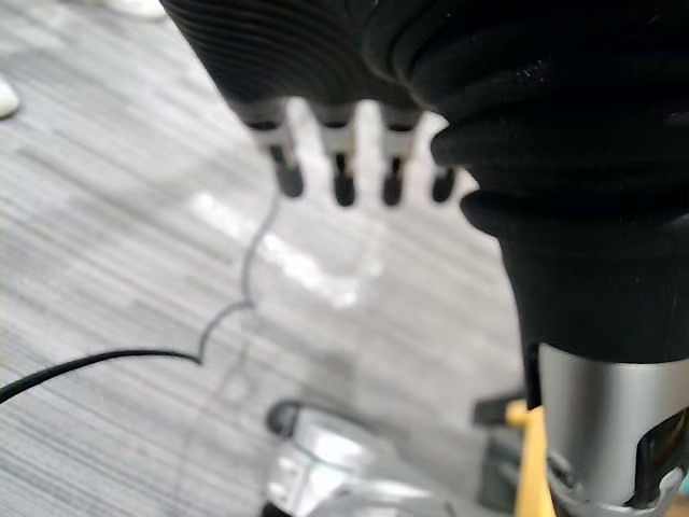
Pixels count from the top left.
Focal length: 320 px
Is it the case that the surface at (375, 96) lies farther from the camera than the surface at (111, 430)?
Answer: No.
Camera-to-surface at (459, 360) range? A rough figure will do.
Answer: Approximately 641 millimetres.
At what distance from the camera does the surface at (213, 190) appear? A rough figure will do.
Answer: Somewhere near 645 millimetres.
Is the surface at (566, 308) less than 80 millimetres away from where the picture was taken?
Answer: Yes.
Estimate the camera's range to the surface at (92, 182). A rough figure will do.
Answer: Estimated at 576 millimetres.
